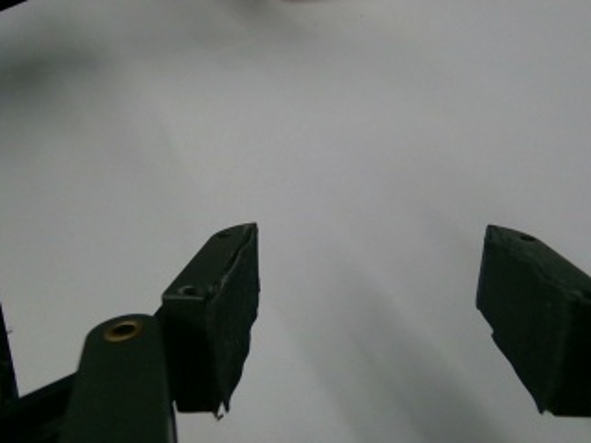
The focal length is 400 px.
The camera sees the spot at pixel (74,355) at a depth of 20.0 centimeters.
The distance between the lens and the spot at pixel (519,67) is 24.0 centimeters.
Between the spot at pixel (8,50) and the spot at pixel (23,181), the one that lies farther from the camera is the spot at pixel (8,50).
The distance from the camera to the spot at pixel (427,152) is 21.9 centimeters.
